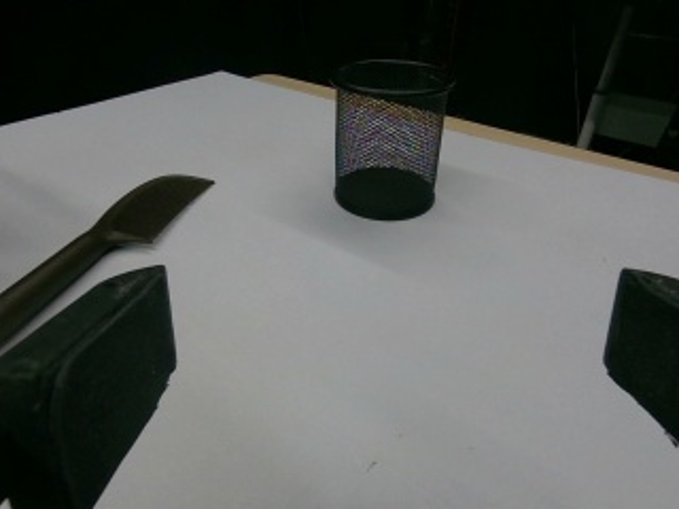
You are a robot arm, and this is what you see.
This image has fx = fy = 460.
the cup span - 12.7 centimeters
the cup depth estimate - 30.9 centimeters
grip width for the cup - 7.6 centimeters
